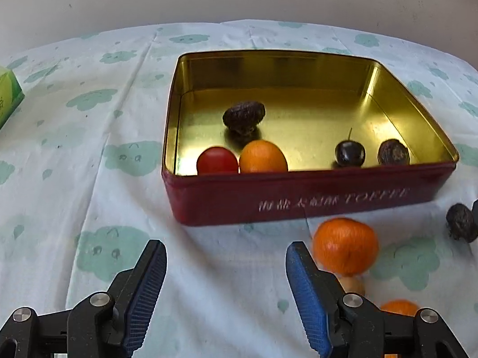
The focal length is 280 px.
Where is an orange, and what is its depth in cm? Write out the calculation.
Position in the image: (262, 156)
Endpoints: (240, 156), (284, 156)
Apparent size = 284 - 240 = 44 px
Physical size ≈ 3.2 cm
Depth = focal length * physical size / apparent size = 280 * 3.2 / 44 = 20.4 cm
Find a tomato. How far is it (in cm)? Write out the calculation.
Position in the image: (217, 161)
Endpoints: (196, 161), (236, 159)
Apparent size = sqrt((236 - 196)^2 + (161 - 159)^2) = 40 px
Physical size ≈ 2.9 cm
Depth = focal length * physical size / apparent size = 280 * 2.9 / 40 = 20.3 cm
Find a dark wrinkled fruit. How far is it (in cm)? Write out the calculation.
Position in the image: (244, 116)
Endpoints: (229, 131), (259, 102)
Apparent size = sqrt((259 - 229)^2 + (131 - 102)^2) = 42 px
Physical size ≈ 3.8 cm
Depth = focal length * physical size / apparent size = 280 * 3.8 / 42 = 25.3 cm
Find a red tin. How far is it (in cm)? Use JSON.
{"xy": [309, 203], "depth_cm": 17.9}
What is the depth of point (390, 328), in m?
0.063
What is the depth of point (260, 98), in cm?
29.5
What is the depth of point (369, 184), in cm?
16.9
